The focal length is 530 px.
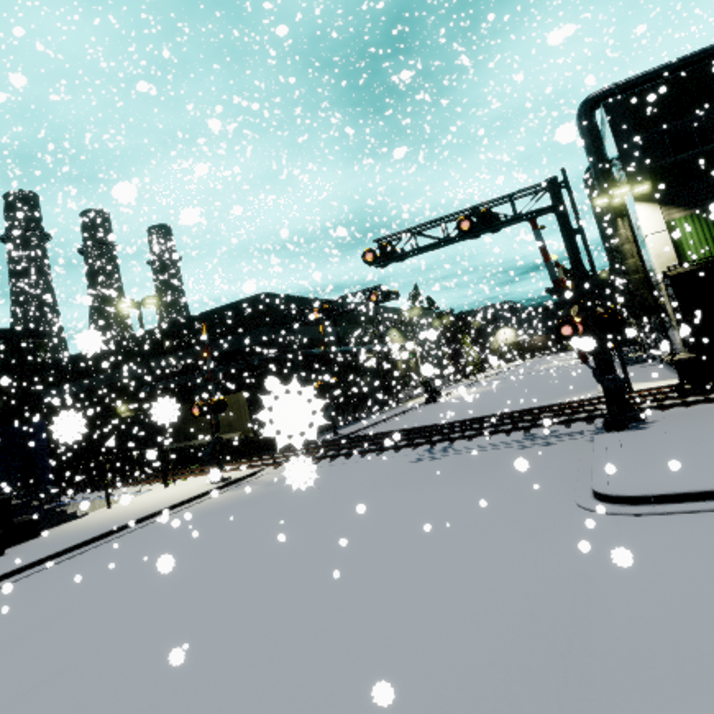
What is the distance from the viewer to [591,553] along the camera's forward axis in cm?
943

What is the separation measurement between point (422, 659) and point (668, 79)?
1211 inches

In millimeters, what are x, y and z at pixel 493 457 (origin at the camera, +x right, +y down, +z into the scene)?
(4638, 3384, 19457)

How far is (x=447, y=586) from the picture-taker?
916cm

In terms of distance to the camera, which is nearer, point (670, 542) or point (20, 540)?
point (670, 542)

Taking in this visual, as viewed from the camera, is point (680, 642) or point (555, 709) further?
point (680, 642)

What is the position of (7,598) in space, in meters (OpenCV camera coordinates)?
(-9.00, 6.12, 13.39)

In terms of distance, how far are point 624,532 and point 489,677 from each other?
4837 millimetres

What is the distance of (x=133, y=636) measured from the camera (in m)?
9.50

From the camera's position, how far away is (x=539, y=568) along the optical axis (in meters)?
9.22

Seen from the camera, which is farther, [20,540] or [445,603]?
[20,540]

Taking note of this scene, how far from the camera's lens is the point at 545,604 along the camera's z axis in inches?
314

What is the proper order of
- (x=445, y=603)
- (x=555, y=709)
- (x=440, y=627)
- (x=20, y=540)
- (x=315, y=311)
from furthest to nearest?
(x=315, y=311) > (x=20, y=540) > (x=445, y=603) > (x=440, y=627) > (x=555, y=709)

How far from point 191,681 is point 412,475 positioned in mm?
12220

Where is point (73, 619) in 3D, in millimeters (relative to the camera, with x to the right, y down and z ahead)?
(-5871, 5326, 10893)

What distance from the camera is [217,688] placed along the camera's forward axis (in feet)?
23.9

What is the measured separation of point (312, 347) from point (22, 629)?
32796mm

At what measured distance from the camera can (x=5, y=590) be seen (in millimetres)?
7320

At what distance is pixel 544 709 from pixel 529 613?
2086 mm

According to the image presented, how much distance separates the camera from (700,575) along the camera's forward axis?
804 cm

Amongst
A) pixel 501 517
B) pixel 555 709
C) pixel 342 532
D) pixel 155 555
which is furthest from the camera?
pixel 155 555

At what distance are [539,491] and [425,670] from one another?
7901 mm

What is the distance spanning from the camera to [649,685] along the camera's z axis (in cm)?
593
